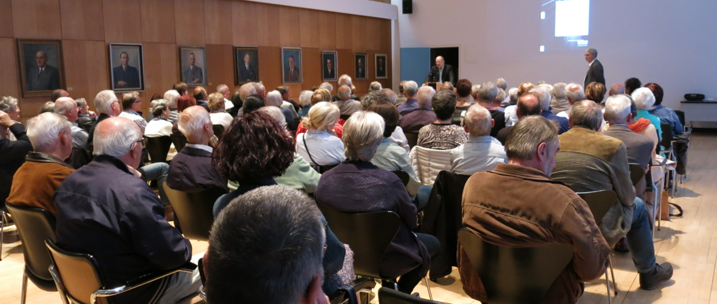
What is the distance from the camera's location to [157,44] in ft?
33.8

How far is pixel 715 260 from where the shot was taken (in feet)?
14.0

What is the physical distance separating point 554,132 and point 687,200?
4.68m

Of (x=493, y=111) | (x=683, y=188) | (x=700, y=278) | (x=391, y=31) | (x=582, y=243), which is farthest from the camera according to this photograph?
(x=391, y=31)

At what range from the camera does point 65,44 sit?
8.84 meters

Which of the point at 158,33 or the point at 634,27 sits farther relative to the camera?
the point at 634,27

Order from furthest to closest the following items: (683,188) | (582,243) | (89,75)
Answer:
1. (89,75)
2. (683,188)
3. (582,243)

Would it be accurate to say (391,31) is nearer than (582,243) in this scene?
No

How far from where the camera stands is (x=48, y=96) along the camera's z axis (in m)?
8.63

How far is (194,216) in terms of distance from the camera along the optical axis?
341 cm

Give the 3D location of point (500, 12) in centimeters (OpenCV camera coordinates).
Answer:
(403, -395, 1477)

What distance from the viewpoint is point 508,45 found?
1478cm

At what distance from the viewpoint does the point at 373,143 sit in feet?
9.79

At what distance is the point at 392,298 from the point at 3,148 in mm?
4272

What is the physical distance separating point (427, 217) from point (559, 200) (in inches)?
54.4

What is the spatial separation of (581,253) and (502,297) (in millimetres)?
443

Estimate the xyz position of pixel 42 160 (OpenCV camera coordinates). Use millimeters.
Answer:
(-1824, 47, 3012)

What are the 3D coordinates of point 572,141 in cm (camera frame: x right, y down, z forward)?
(140, -7, 343)

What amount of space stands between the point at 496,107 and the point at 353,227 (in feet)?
14.9

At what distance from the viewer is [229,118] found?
6406mm

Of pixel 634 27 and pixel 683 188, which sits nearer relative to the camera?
pixel 683 188

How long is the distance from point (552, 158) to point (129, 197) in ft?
6.51

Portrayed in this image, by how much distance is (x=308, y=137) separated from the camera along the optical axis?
4.18 meters
